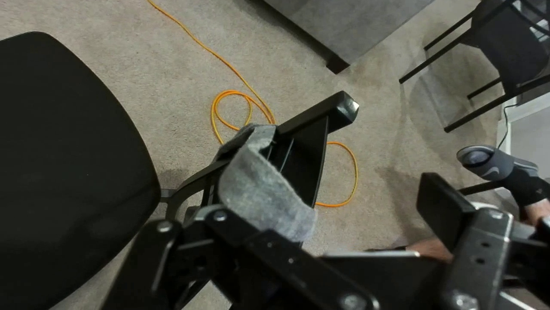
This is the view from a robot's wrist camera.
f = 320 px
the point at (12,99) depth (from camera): 0.55 m.
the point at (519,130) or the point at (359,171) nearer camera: The point at (359,171).
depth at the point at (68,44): 1.12 m.
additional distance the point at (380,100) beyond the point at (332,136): 0.24 m.
